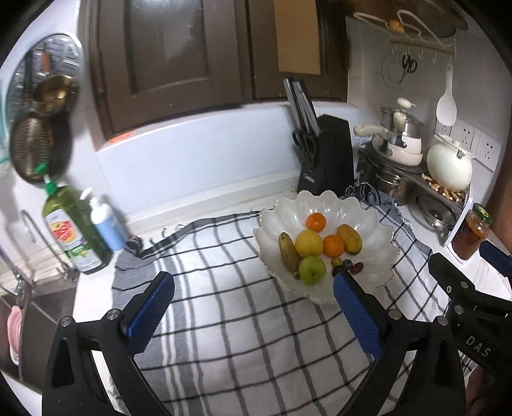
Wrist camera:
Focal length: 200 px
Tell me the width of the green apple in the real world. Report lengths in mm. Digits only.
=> 47
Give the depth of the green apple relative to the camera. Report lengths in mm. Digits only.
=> 312
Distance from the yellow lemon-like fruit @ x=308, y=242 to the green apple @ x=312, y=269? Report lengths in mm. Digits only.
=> 58
